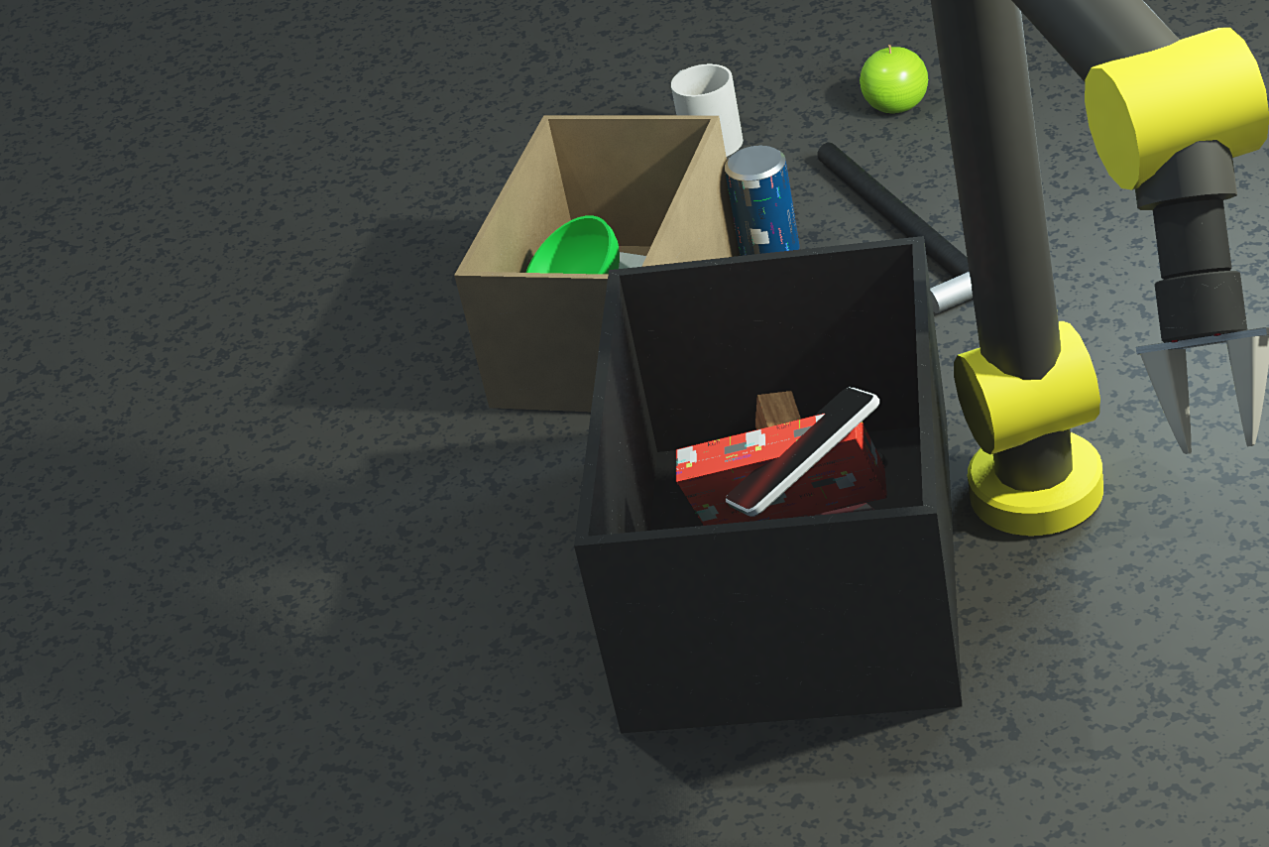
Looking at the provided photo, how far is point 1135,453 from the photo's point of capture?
2388mm

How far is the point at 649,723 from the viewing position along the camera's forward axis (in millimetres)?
2202

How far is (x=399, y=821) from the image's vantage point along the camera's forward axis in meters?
2.174

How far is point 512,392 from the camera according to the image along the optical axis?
2603mm

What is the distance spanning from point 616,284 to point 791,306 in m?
0.170

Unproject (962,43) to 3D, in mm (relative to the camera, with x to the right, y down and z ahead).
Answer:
(270, -313, 2066)

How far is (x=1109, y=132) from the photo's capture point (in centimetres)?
186.3

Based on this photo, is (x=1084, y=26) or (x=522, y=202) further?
(x=522, y=202)

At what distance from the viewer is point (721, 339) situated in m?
2.421

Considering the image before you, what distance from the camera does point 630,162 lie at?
274.2 centimetres

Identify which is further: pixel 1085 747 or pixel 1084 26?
pixel 1085 747

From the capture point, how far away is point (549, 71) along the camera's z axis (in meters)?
3.166

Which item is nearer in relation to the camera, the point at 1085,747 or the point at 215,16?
the point at 1085,747

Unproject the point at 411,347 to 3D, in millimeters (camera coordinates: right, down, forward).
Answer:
(-243, -83, 2738)

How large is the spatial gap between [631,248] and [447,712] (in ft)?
2.384

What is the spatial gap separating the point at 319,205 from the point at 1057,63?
89.3 cm

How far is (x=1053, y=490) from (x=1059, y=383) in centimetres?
12.0
